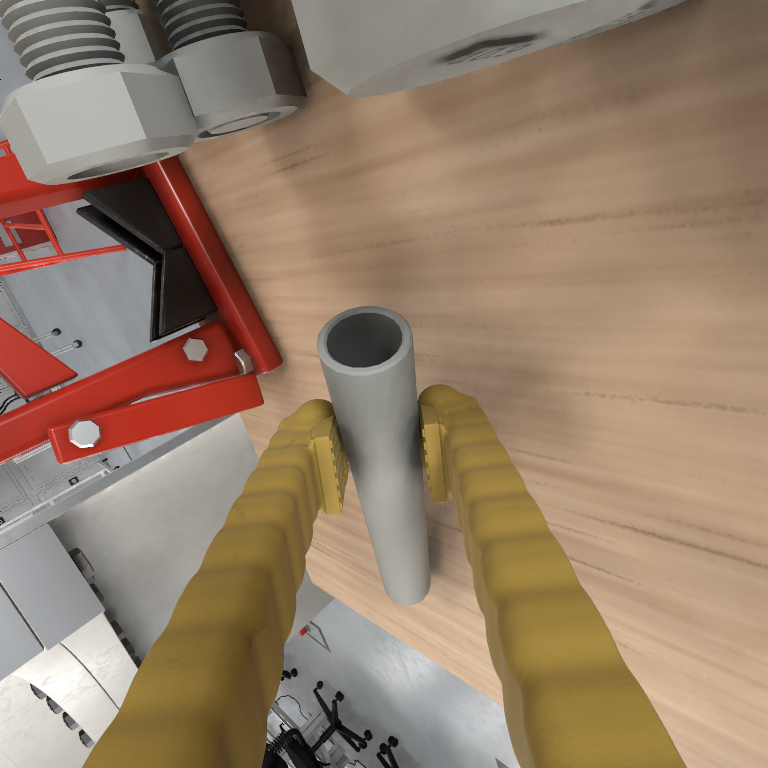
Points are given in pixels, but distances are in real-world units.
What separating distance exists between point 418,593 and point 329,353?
0.225 m

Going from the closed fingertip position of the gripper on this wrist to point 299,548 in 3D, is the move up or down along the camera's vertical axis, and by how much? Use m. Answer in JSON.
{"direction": "down", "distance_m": 0.023}

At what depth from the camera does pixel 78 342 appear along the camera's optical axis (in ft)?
14.990

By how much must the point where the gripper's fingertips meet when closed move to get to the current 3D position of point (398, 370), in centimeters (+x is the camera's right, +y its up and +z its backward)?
(0.6, 2.9, 5.5)

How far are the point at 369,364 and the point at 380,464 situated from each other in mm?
42

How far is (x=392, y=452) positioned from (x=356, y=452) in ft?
0.049

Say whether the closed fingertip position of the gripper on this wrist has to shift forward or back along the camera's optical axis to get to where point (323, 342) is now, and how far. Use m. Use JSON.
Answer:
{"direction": "back", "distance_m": 0.050}

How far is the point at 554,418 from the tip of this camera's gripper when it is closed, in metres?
0.078

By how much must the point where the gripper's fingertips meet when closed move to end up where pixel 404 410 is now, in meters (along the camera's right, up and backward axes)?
(0.009, 0.015, 0.037)

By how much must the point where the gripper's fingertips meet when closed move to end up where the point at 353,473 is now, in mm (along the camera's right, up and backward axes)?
(-13, -16, -6)

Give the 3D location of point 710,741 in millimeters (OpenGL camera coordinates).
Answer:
(162, -178, -260)

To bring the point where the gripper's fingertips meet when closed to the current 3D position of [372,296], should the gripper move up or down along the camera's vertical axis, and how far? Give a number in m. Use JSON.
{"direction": "up", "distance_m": 0.072}

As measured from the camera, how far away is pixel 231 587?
0.111m

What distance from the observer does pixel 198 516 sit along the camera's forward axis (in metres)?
1.954

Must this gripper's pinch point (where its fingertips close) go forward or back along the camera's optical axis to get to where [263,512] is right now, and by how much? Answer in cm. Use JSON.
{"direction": "back", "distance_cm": 8.7}

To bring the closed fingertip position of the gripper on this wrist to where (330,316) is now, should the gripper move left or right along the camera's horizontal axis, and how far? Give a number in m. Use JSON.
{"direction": "left", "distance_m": 0.032}

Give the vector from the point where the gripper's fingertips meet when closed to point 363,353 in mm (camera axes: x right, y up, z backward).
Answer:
(-7, 37, 25)

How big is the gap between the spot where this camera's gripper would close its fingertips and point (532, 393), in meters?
0.071

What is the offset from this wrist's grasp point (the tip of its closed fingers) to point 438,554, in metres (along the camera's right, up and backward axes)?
(0.038, -0.092, -0.127)

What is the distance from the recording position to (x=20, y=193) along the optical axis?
1.020 ft
